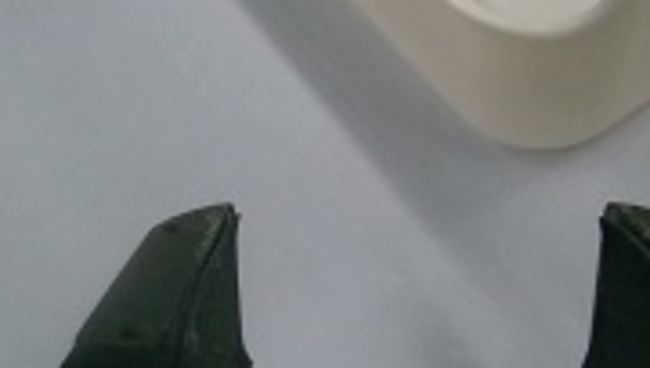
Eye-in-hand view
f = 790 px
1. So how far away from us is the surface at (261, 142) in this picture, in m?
It's about 0.190m away.
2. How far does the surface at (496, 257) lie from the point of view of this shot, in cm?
I'd say 16.1cm.
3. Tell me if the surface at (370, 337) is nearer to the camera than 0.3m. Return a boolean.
True
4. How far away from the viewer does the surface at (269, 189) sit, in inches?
Its depth is about 7.2in.
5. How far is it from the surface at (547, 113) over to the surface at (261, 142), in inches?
approx 2.7in
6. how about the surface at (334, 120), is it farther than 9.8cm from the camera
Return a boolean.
True
